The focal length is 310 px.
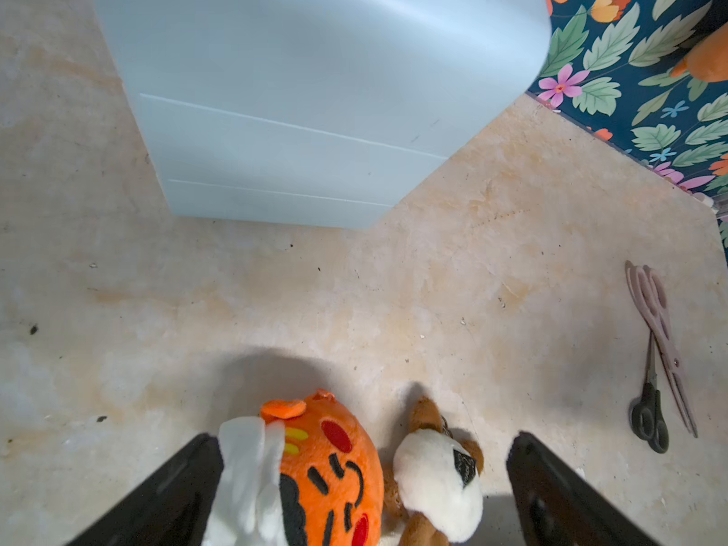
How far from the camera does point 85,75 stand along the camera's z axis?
194 mm

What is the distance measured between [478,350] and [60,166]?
317 mm

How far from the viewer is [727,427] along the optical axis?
1.382 ft

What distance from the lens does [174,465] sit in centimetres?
7.8

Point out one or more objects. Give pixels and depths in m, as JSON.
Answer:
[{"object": "dog plush", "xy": [440, 477], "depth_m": 0.191}, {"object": "tiger plush", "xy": [325, 468], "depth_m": 0.151}]

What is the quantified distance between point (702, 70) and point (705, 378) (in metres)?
0.382

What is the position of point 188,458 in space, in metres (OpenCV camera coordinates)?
(-0.046, 0.045, 0.080)

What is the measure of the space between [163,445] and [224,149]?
153 mm

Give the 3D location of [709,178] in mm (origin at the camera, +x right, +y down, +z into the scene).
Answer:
(614, -158, 530)

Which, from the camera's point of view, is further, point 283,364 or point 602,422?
point 602,422

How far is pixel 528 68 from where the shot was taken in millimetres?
103

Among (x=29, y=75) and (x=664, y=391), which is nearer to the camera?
(x=29, y=75)

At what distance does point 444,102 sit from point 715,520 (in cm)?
58.5

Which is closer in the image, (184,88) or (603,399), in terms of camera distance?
(184,88)

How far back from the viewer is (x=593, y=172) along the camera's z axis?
41.1cm

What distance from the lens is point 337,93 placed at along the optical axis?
10.5 cm

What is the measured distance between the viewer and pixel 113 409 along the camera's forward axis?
16.6cm

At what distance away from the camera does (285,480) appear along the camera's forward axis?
143 millimetres
